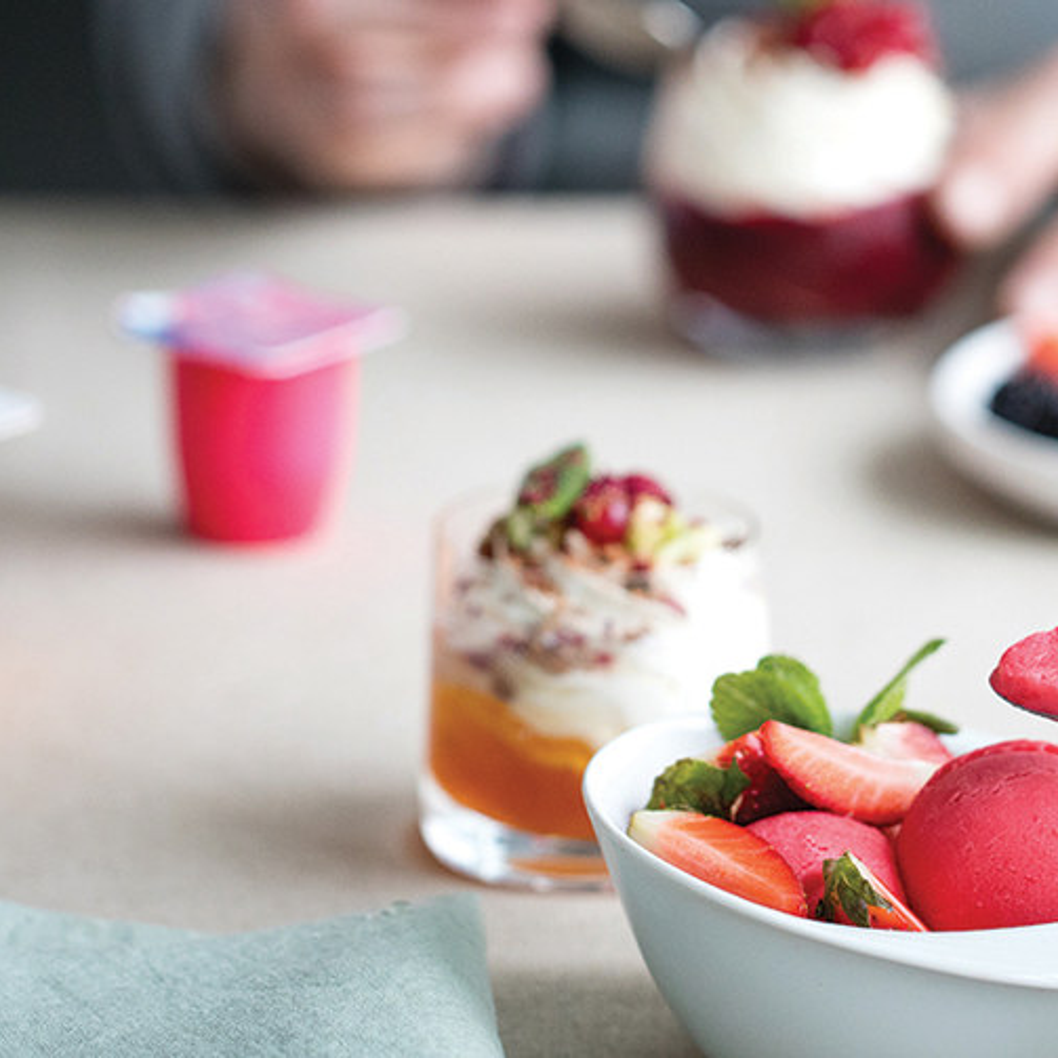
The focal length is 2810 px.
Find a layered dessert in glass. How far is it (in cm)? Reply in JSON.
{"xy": [566, 655], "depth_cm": 62.6}
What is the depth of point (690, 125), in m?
0.990
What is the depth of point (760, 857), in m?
0.540
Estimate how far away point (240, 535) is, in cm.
83.6
